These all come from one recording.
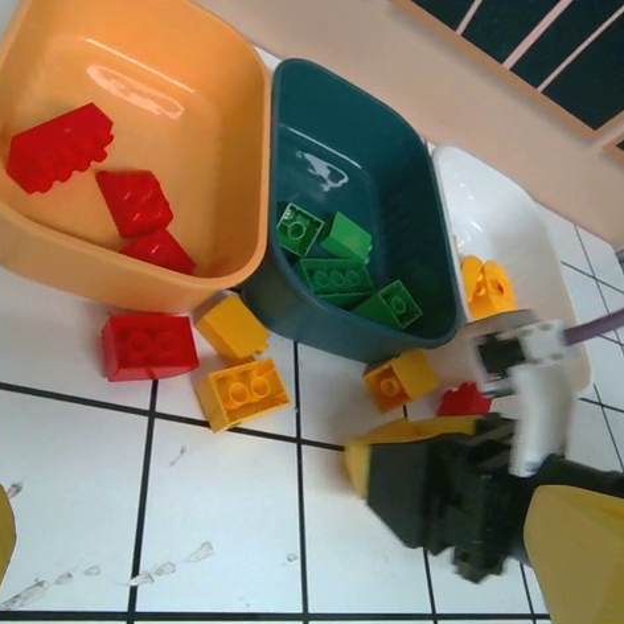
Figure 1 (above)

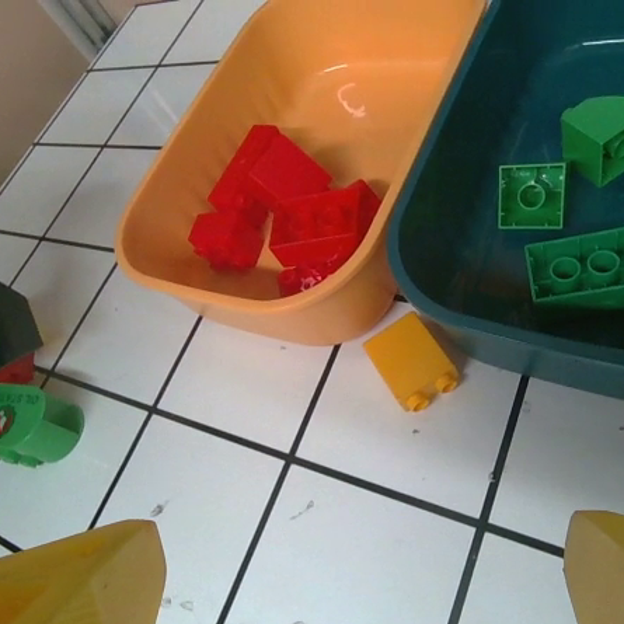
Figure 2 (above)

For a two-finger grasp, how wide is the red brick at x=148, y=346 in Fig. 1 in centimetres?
5.2 centimeters
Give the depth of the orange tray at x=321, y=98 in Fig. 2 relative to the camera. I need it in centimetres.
39.9 centimeters
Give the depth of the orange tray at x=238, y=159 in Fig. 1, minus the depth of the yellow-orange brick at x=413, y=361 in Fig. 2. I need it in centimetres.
11.3 centimeters
